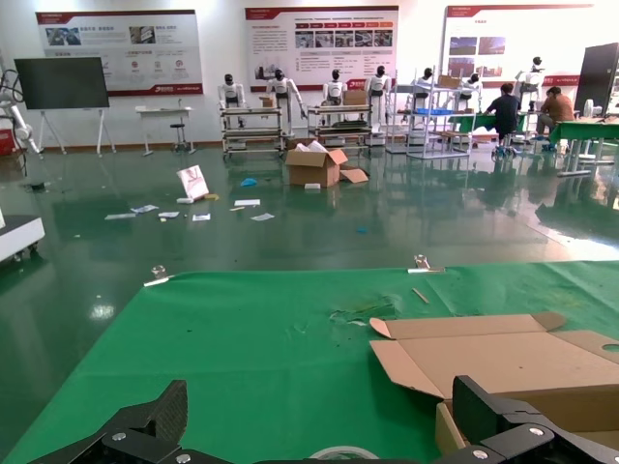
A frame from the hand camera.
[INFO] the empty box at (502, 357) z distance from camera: 0.50 m
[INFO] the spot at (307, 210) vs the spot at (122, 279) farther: the spot at (307, 210)
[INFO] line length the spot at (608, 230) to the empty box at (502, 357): 3.29 m
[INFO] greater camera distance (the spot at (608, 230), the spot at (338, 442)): the spot at (608, 230)
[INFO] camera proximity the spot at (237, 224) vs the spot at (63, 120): the spot at (237, 224)
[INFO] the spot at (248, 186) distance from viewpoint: 4.40 m
